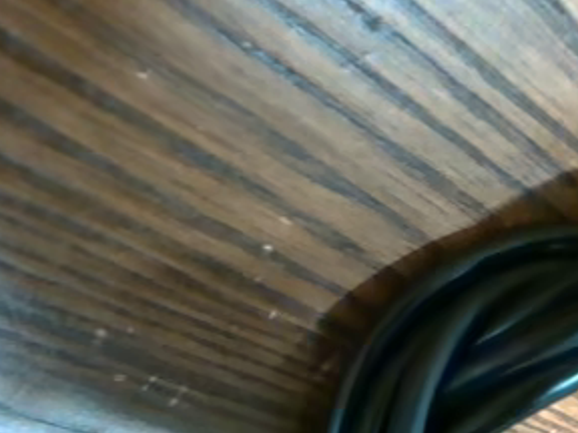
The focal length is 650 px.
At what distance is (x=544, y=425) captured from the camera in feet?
0.336

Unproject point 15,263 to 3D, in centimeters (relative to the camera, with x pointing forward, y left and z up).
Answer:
(7.2, 2.8, -0.5)

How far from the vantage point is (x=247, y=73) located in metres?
0.068

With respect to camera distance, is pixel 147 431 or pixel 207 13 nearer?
pixel 207 13

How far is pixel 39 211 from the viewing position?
2.74 inches

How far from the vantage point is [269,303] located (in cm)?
8.0

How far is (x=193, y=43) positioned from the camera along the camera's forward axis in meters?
0.065

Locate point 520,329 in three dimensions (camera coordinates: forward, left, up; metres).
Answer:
(0.083, -0.031, -0.015)

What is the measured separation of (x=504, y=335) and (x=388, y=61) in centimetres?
4.0

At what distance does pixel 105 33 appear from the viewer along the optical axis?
2.50 inches

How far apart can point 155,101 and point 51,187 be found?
0.014 meters

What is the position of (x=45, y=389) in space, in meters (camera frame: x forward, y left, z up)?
(0.079, 0.028, -0.020)

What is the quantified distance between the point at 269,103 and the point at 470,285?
3.6cm

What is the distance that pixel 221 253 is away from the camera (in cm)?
7.6

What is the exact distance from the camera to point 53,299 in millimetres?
74

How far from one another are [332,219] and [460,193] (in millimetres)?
16

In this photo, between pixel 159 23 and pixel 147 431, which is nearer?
pixel 159 23

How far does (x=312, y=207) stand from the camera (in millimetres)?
76

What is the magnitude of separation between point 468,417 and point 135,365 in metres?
0.043
